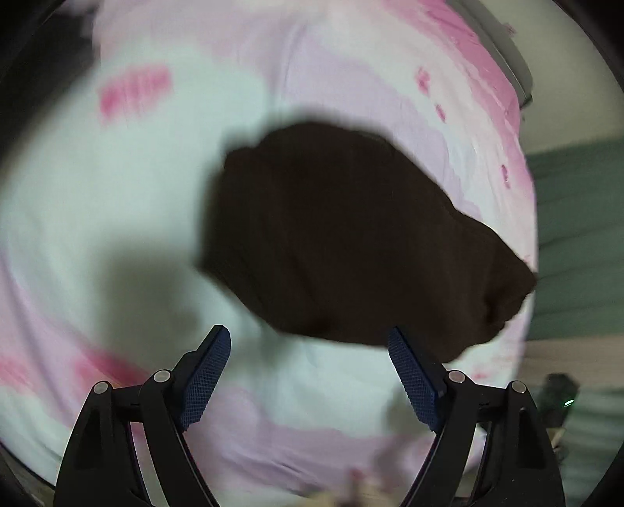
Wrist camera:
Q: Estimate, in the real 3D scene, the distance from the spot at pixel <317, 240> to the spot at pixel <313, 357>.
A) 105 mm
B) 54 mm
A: A) 105 mm
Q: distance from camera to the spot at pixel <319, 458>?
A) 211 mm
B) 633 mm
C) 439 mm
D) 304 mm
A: A) 211 mm
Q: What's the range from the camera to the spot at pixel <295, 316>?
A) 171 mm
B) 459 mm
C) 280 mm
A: A) 171 mm
